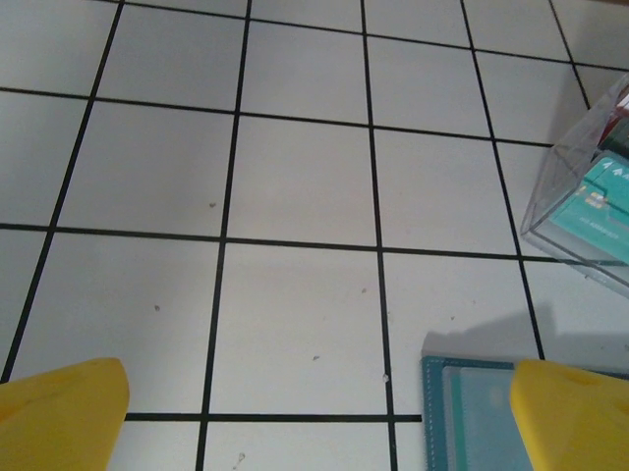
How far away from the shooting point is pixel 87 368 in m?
0.083

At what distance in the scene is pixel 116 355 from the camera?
8.07 inches

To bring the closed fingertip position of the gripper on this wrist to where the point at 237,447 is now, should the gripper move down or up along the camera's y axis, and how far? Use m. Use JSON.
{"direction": "down", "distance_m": 0.073}

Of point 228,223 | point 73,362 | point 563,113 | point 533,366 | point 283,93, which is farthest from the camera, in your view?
point 563,113

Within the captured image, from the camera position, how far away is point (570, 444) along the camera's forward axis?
75 mm

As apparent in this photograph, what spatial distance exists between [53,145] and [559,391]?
11.46 inches

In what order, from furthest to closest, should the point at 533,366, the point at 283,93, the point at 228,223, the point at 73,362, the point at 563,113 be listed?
1. the point at 563,113
2. the point at 283,93
3. the point at 228,223
4. the point at 73,362
5. the point at 533,366

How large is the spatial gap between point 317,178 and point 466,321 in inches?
5.26

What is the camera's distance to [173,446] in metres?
0.192

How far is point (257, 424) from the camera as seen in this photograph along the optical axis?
0.662 feet

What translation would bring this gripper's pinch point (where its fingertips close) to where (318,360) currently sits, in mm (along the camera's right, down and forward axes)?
(2, 35, 125)

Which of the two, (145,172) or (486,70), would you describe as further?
(486,70)

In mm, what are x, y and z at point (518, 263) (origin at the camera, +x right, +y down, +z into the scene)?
(140, 18, 263)

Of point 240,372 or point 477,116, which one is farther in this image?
point 477,116

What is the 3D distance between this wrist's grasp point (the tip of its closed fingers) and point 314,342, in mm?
132

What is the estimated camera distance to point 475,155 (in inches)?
11.66

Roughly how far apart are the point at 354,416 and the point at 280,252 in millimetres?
103

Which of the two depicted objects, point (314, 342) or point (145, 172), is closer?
point (314, 342)

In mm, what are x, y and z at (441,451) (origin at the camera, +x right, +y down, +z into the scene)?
(69, 115, 206)

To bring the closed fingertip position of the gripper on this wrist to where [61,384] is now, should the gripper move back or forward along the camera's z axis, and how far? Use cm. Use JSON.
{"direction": "back", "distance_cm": 1.7}

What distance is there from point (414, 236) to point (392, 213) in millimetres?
22

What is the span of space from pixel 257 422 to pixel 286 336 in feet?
0.154

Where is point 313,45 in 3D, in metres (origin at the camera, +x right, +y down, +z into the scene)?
(0.000, -0.158, 0.319)

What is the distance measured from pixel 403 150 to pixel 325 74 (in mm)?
89

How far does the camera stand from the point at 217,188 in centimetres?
25.3

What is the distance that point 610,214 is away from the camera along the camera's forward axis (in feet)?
0.831

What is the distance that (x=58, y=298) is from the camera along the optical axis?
212 mm
